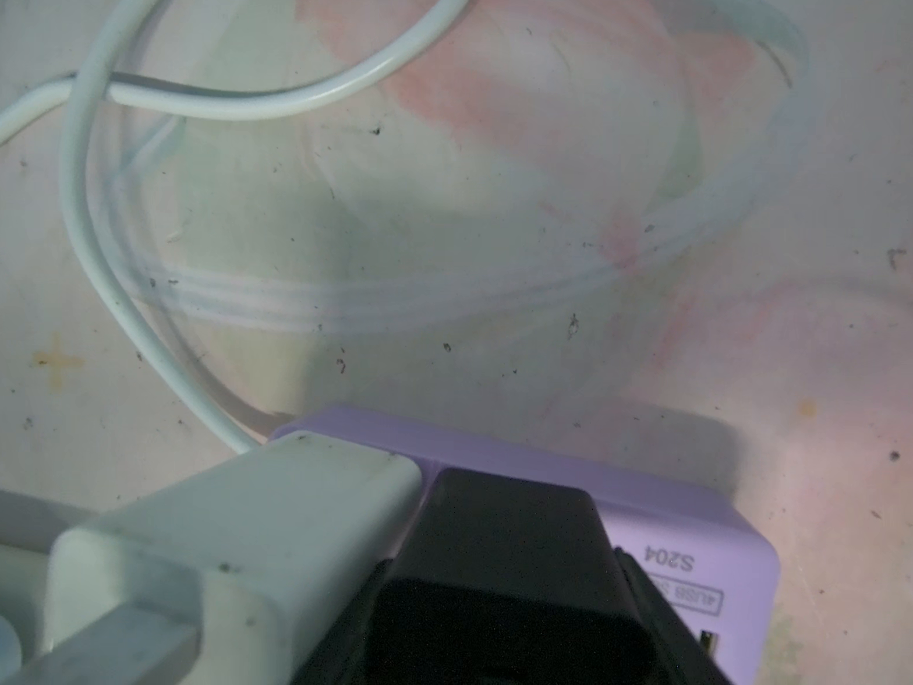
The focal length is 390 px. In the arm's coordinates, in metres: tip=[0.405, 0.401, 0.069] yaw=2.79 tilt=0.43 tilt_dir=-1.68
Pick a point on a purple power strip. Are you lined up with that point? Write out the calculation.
Purple power strip: pixel (710, 562)
Where the gripper would land: (513, 486)
Error right in the picture ≈ 0.059 m
Error up in the picture ≈ -0.007 m
Picture right, in the arm's axes = (cos(yaw), sin(yaw)) = (cos(2.79), sin(2.79)) = (-0.939, 0.344)
Picture up, in the arm's axes = (-sin(yaw), cos(yaw)) = (-0.344, -0.939)
Move = error right × picture right + error up × picture up = 0.059 × (-0.939, 0.344) + (-0.007) × (-0.344, -0.939) = (-0.053, 0.027) m
Goal = tip + move = (0.405, 0.401) + (-0.053, 0.027) = (0.352, 0.428) m
Length of the move = √((-0.053)² + 0.027²) = 0.059 m
Lined up (within 0.02 m)? 0.059 ≥ 0.02, so no
